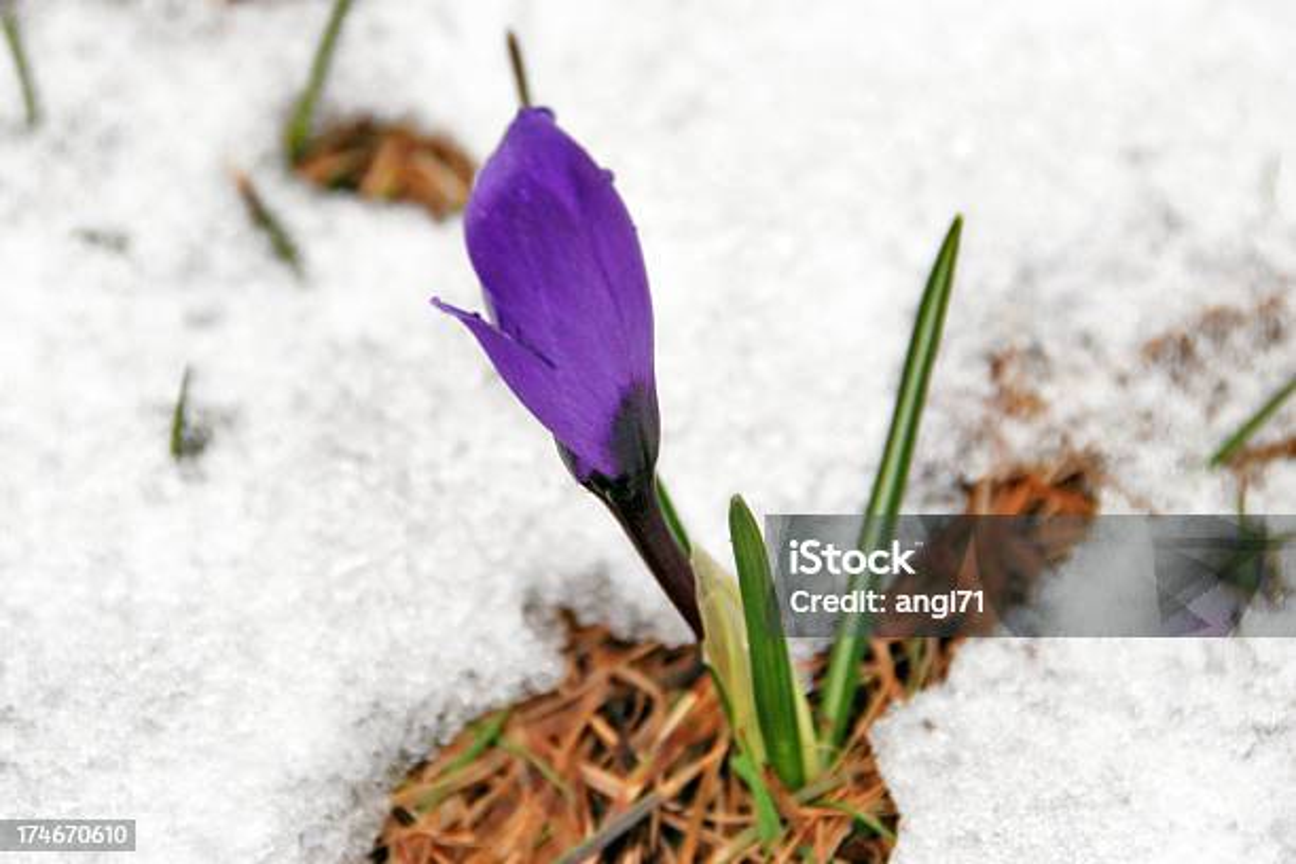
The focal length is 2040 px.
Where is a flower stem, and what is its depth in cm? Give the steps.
Location: (655, 545)
Endpoints: (623, 488), (702, 634)
Apparent size = √((702 − 623)² + (634 − 488)²) = 166 px
True size ≈ 2.0 cm
Distance from the camera = focal length × true size ÷ apparent size = 2040 × 2.0 ÷ 166 = 24.6 cm
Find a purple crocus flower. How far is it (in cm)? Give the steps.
Location: (572, 325)
Endpoints: (513, 121), (695, 630)
Apparent size = √((695 − 513)² + (630 − 121)²) = 541 px
True size ≈ 5.7 cm
Distance from the camera = focal length × true size ÷ apparent size = 2040 × 5.7 ÷ 541 = 21.5 cm
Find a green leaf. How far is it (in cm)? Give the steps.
Location: (892, 479)
Endpoints: (829, 742), (956, 217)
Apparent size = √((956 − 829)² + (742 − 217)²) = 540 px
True size ≈ 7.2 cm
Distance from the camera = focal length × true size ÷ apparent size = 2040 × 7.2 ÷ 540 = 27.2 cm
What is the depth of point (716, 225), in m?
0.336
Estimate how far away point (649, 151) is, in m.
0.345
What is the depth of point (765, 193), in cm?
33.9
